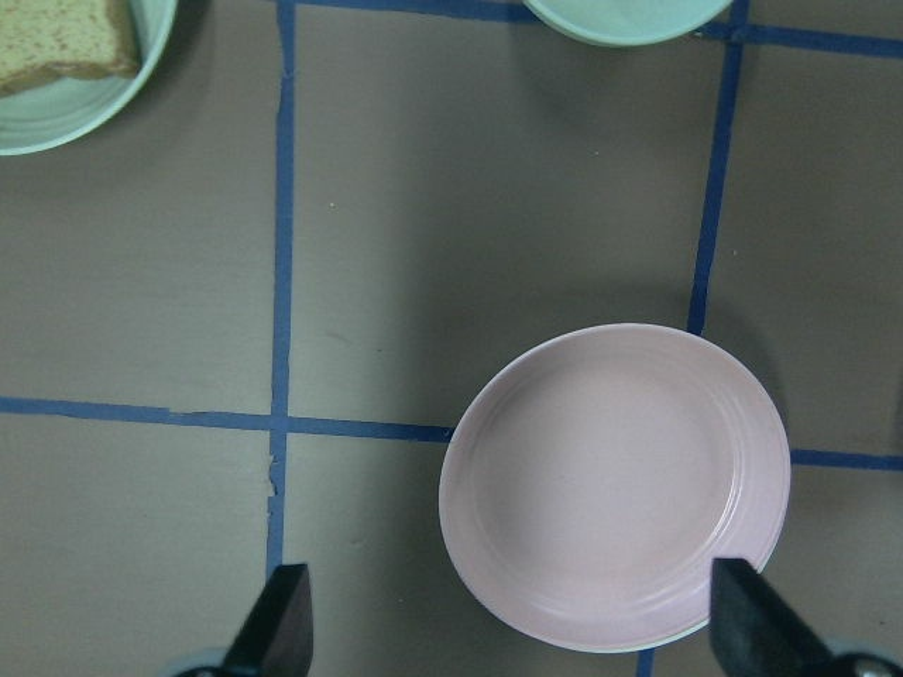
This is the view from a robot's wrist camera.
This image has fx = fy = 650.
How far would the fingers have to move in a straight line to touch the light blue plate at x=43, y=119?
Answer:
~364mm.
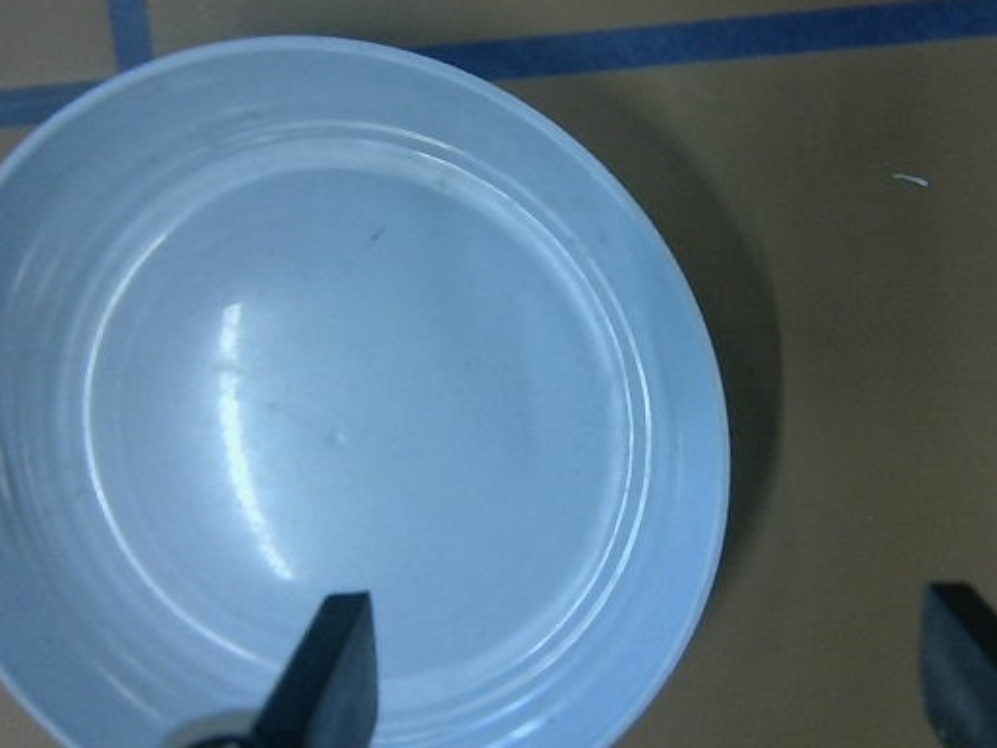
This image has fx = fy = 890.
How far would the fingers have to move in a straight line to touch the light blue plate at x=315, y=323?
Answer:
~117mm.
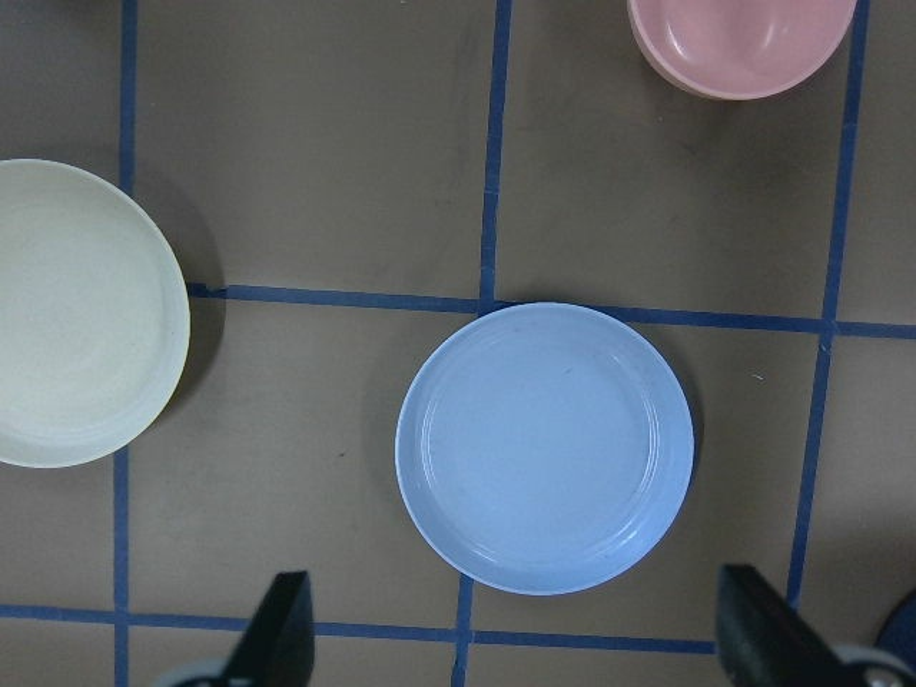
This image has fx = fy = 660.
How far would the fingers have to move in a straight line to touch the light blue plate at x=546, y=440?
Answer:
~311mm.
